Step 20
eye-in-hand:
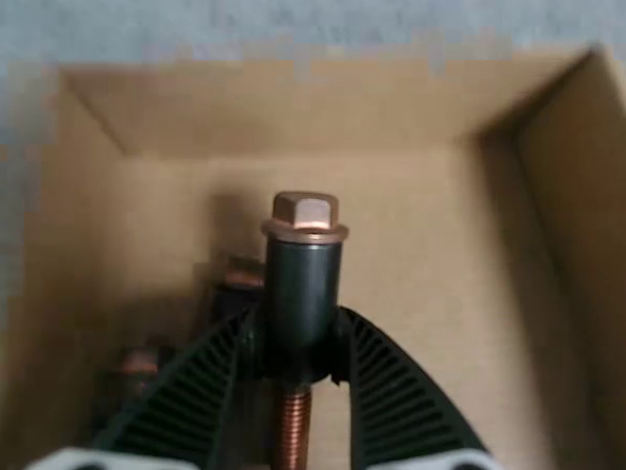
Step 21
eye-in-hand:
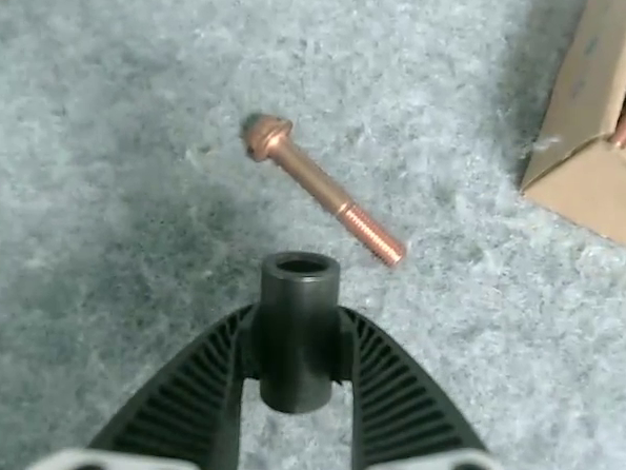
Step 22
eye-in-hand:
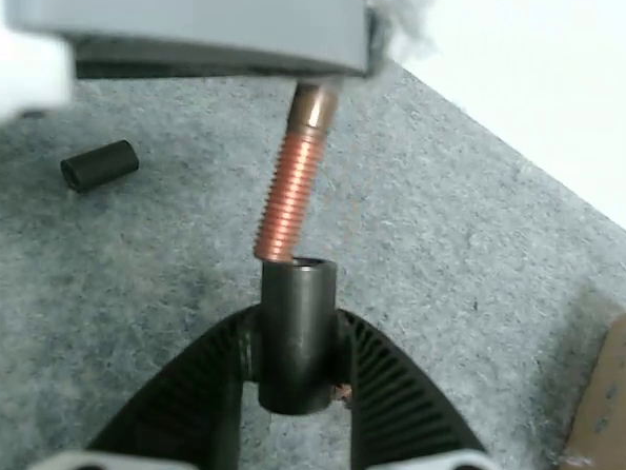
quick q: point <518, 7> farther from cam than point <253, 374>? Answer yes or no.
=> Yes
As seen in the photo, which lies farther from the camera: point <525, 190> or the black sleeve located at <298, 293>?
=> Point <525, 190>
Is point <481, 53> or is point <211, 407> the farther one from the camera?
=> Point <481, 53>
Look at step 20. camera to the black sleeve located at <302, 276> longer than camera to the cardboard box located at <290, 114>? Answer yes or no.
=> No
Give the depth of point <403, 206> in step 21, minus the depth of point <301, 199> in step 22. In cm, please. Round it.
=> 7 cm
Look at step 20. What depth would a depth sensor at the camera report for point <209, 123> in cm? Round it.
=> 15 cm
